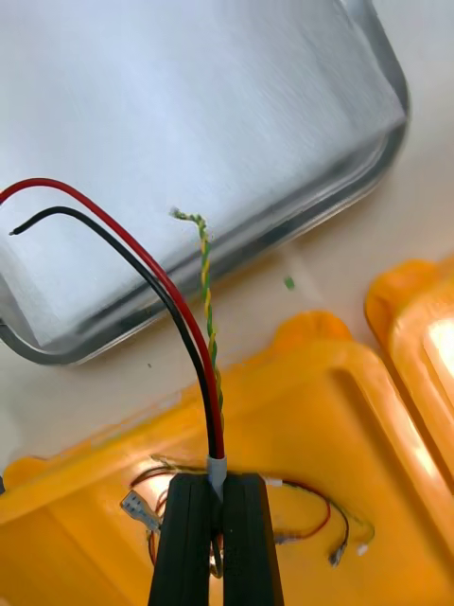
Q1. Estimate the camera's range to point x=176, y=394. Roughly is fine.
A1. 26 centimetres

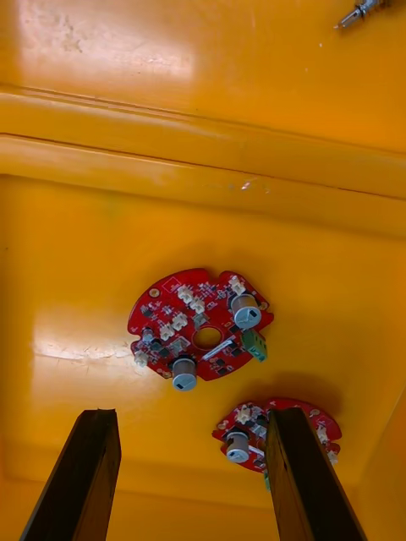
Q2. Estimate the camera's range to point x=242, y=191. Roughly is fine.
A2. 18 centimetres

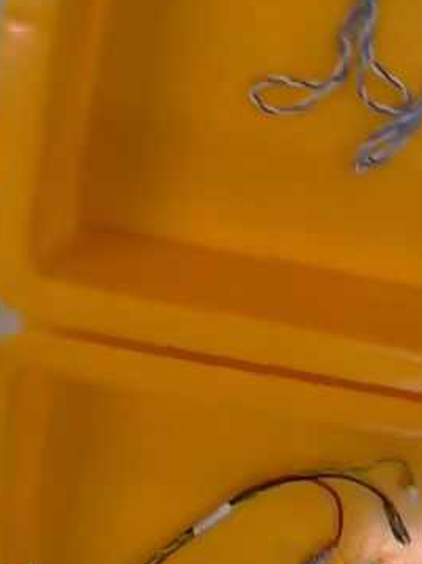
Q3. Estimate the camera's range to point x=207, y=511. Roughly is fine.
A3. 30 centimetres

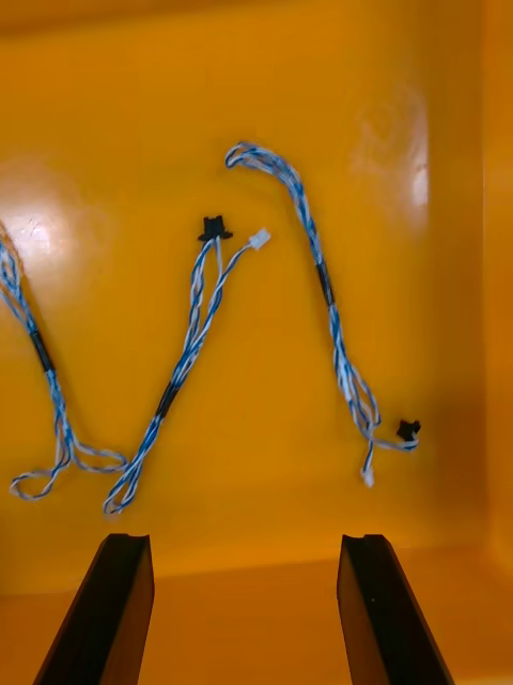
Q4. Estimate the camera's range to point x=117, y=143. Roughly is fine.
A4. 18 centimetres

